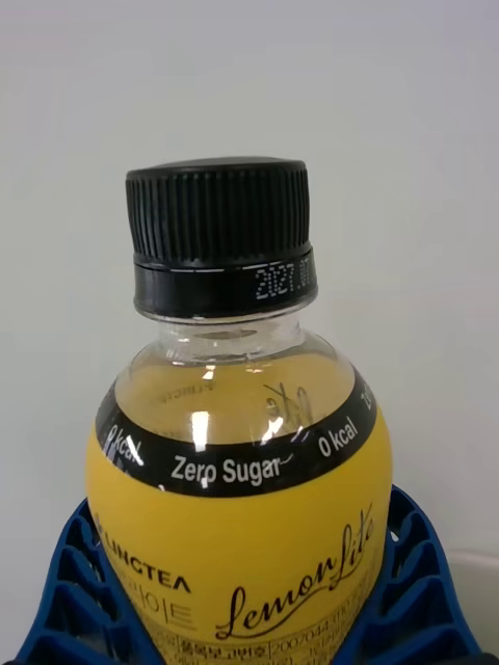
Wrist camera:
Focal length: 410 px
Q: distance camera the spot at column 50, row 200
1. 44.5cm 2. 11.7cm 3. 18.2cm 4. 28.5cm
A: 4. 28.5cm
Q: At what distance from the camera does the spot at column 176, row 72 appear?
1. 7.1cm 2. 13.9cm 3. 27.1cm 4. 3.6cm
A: 3. 27.1cm
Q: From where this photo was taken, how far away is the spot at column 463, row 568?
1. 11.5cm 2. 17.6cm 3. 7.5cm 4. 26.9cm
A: 4. 26.9cm
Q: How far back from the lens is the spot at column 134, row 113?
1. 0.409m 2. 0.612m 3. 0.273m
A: 3. 0.273m
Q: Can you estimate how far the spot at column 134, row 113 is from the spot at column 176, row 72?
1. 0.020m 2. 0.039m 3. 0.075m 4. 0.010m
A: 2. 0.039m
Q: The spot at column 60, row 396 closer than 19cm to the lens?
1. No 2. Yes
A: 1. No
